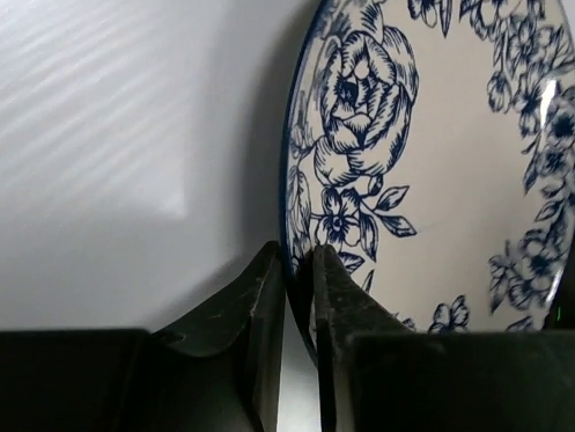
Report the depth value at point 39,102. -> In camera coordinates, point 39,102 has a depth of 4.4 in.
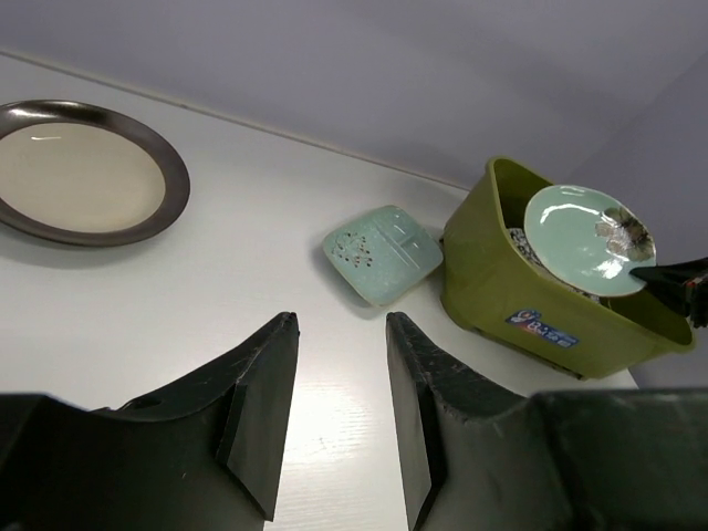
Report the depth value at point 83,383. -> In camera coordinates, point 83,383 has a depth of 14.8 in.
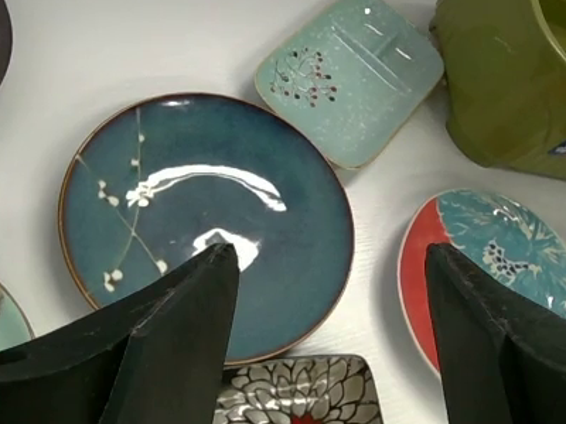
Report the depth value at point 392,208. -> In camera coordinates, point 392,208 has a depth of 19.6 in.
